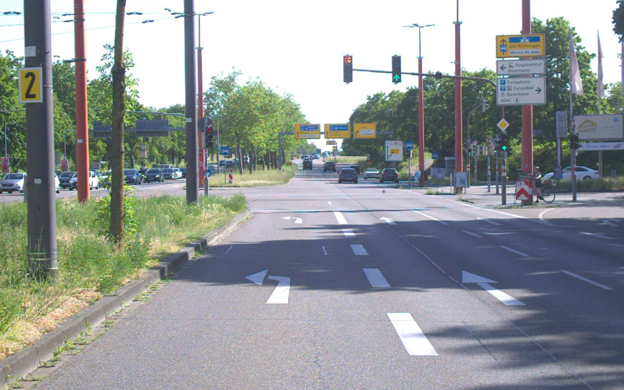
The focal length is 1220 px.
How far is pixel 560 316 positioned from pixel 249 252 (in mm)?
10184

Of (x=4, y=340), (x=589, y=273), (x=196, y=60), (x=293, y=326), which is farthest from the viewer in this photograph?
(x=196, y=60)

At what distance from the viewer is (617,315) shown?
1342 cm

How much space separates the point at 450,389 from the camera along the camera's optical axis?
28.6 feet

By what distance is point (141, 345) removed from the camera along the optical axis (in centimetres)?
1061

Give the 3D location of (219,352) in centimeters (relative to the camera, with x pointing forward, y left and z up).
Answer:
(1018, 78, -131)

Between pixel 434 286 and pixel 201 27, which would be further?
pixel 201 27

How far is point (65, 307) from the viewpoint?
38.7ft

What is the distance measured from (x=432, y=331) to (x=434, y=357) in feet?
5.38

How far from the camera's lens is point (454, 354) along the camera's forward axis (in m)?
10.4

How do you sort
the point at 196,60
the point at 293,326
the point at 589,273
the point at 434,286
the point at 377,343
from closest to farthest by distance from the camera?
the point at 377,343 → the point at 293,326 → the point at 434,286 → the point at 589,273 → the point at 196,60

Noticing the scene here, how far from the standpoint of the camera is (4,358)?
28.7ft

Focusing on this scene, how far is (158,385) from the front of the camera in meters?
8.65

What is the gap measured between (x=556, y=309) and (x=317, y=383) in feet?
19.0

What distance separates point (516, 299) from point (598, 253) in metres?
8.86

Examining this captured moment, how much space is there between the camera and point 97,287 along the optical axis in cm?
1362

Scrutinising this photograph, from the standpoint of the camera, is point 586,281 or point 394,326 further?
point 586,281

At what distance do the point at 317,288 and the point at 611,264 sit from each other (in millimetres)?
6598

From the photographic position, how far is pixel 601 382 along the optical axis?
914cm

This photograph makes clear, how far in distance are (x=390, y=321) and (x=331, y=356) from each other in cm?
246

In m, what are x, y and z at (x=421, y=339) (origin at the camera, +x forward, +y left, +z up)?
(11.24, -1.01, -1.33)

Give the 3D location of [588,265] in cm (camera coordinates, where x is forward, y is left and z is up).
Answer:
(2042, -463, -117)

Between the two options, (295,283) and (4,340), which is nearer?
(4,340)
